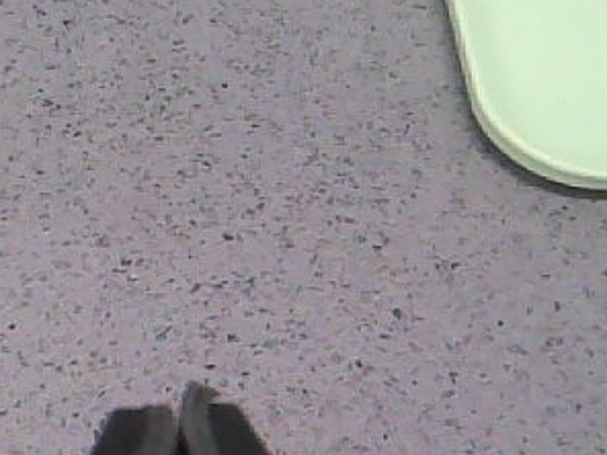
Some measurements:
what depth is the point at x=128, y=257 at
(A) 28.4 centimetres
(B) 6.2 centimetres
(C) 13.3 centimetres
A
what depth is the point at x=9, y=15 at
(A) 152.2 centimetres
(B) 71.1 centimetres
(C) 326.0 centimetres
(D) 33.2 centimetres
D
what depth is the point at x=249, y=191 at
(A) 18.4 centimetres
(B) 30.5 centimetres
B
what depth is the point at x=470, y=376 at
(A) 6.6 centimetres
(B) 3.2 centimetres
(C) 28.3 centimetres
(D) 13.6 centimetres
C
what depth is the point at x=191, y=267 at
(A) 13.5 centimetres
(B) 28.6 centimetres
B
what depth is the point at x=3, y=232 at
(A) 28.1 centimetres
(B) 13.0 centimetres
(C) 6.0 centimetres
A
